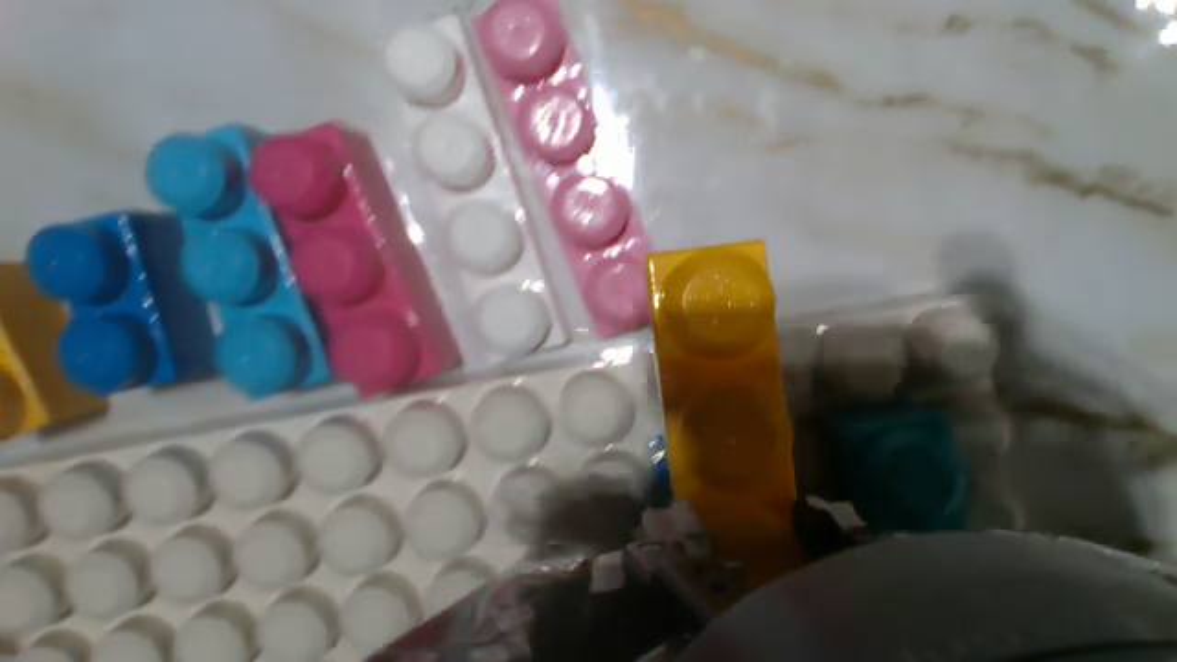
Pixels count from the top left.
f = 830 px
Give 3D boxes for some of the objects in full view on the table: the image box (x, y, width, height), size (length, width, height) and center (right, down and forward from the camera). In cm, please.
white studded baseplate: [384, 17, 186, 353]; [12.0, 4.5, 3.8]; [-4.7, -4.7, 30.4] cm

